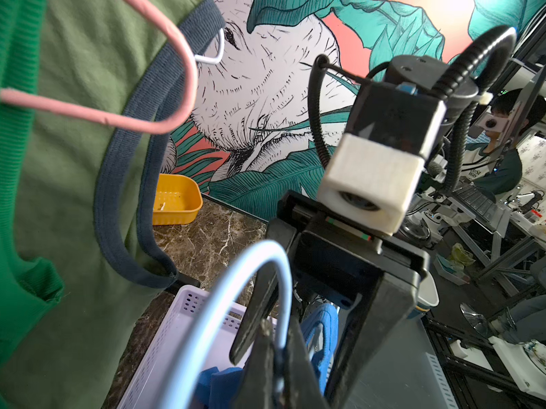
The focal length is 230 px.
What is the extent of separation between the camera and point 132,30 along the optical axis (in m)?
0.127

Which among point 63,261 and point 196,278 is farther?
point 196,278

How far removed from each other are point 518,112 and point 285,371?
75.8 cm

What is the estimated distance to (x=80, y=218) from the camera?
181 millimetres

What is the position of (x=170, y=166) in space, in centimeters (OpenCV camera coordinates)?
(-39.2, -13.6, 87.6)

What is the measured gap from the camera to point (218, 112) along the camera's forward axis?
74.7 centimetres

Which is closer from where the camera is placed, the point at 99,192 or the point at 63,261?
the point at 99,192

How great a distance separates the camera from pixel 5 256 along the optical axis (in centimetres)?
11.4

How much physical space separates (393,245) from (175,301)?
425mm

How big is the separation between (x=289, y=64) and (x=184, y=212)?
1.640 ft

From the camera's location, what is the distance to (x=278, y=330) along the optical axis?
8.1 cm

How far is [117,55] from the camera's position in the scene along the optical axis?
13.2 centimetres

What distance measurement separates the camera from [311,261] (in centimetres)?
14.9

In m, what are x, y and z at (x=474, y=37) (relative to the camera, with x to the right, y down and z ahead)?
(0.515, -0.400, 0.573)

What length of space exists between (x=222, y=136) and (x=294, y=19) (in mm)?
385

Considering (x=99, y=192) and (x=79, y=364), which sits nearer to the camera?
(x=99, y=192)

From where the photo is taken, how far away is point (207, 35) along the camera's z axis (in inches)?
5.72

